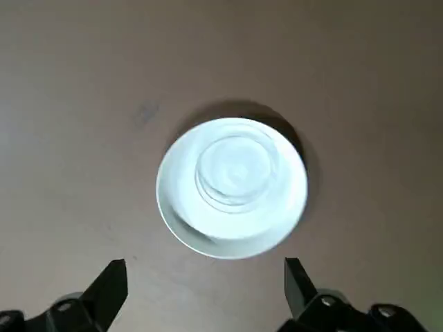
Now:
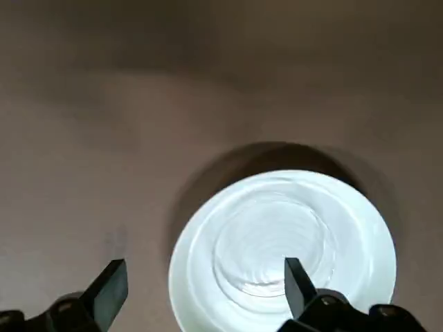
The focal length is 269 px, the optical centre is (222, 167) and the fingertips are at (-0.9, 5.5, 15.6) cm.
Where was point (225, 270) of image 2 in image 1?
[202, 171]
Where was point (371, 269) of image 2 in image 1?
[288, 207]
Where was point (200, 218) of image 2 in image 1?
[204, 127]
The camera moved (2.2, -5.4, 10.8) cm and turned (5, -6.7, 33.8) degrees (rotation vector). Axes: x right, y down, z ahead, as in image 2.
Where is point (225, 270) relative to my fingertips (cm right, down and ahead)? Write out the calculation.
Match in image 1: (202, 171)
Lens distortion: small
Without the rotation = (202, 171) rotated by (-5, 6.7, -33.8) degrees = (244, 195)
Disparity in y = 195 - 270 = -75 px
Pixels from centre = 195 - 167 = 28 px
Depth = (focal length * move down - pixels from centre * move ahead) / disparity = (269 * (-5.4) - 28 * 10.8) / (-75) = (-1452.6 - 302.4) / (-75) = -1755 / (-75) = 23.4 cm
Right of the camera = (x - centre x) * depth / focal length = (225 - 222) * 23.4 / 269 = 0.3 cm
Down from the camera = (y - centre y) * depth / focal length = (270 - 167) * 23.4 / 269 = 9.0 cm
Offset = (right, down, depth) - fingertips = (0.3, 9.0, 23.4) - (-0.9, 5.5, 15.6) = (1.2, 3.5, 7.8) cm
Between the fingers? no
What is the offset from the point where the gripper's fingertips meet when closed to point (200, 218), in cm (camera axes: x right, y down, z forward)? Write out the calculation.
Match in image 1: (204, 127)
Lens distortion: small
Without the rotation = (204, 127) rotated by (-5, 6.7, -33.8) degrees = (221, 157)
Disparity in y = 157 - 218 = -61 px
Pixels from centre = 157 - 167 = -10 px
Depth = (focal length * move down - pixels from centre * move ahead) / disparity = (269 * (-5.4) - (-10) * 10.8) / (-61) = (-1452.6 - (-108)) / (-61) = -1344.6 / (-61) = 22.0 cm
Right of the camera = (x - centre x) * depth / focal length = (200 - 222) * 22.0 / 269 = -1.8 cm
Down from the camera = (y - centre y) * depth / focal length = (218 - 167) * 22.0 / 269 = 4.2 cm
Offset = (right, down, depth) - fingertips = (-1.8, 4.2, 22.0) - (-0.9, 5.5, 15.6) = (-0.9, -1.3, 6.4) cm
Between the fingers? no
